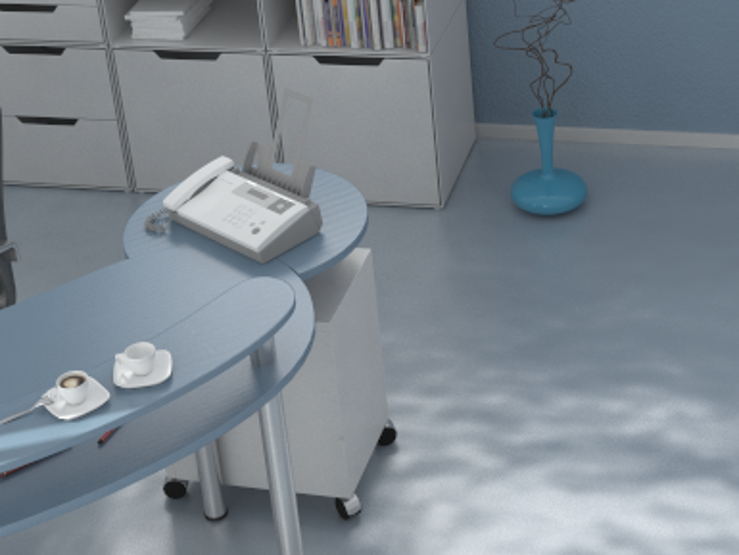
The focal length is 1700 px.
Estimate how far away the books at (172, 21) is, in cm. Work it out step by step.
Opposite edges: (126, 14), (205, 13)
Real size ≈ 27.9 cm
Apparent size = √((205 - 126)² + (14 - 13)²) = 79 px
Distance from the camera = focal length · real size / apparent size = 1700 · 27.9 / 79 = 600.4 cm
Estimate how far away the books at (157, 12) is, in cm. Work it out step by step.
Opposite edges: (128, 11), (193, 9)
Real size ≈ 22.6 cm
Apparent size = √((193 - 128)² + (11 - 9)²) = 65 px
Distance from the camera = focal length · real size / apparent size = 1700 · 22.6 / 65 = 591.1 cm
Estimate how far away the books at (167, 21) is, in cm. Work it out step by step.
Opposite edges: (126, 13), (207, 11)
Real size ≈ 28.4 cm
Apparent size = √((207 - 126)² + (13 - 11)²) = 81 px
Distance from the camera = focal length · real size / apparent size = 1700 · 28.4 / 81 = 596.0 cm
